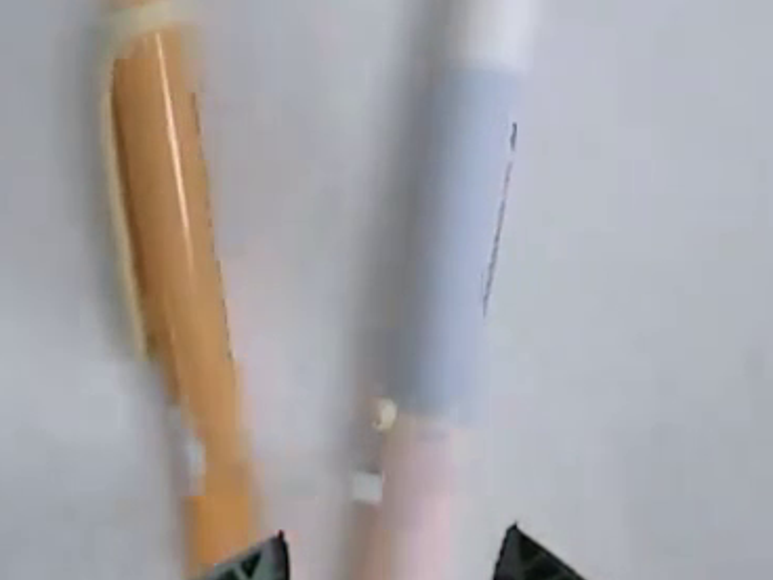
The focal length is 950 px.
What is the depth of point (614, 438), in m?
0.160
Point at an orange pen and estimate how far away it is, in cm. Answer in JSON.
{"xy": [150, 110], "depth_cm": 13.8}
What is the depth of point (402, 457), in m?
0.159
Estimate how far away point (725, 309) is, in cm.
15.4
